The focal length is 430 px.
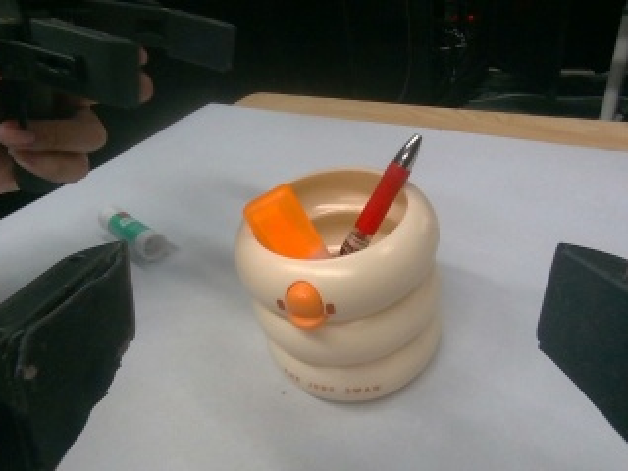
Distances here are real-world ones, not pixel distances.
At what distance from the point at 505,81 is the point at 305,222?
2.12 meters

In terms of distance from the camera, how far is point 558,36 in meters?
1.50

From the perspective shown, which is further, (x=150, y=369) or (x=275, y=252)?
(x=150, y=369)

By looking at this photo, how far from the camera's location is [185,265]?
36.2 cm

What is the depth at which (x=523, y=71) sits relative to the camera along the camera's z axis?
177.8 centimetres

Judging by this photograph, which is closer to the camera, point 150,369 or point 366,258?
point 366,258

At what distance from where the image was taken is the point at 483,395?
226mm

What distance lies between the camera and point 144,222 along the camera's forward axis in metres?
0.43

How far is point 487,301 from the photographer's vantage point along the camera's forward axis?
0.28 metres

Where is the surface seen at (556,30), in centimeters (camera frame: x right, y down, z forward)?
(83.4, -70.8, 150.4)

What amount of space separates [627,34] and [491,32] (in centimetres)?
63.6

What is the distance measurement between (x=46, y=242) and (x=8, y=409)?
45.4 centimetres

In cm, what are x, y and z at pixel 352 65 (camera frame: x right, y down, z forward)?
(14.5, -65.3, 164.5)

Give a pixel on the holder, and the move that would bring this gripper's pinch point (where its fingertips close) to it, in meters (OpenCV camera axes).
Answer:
[338, 295], offset (0.007, 0.019, 0.067)

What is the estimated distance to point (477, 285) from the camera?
287mm

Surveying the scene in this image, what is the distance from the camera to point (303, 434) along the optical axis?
0.23 m

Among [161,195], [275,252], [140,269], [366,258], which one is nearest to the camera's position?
[366,258]

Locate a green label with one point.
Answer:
(132, 234)

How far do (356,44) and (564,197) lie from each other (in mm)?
1423
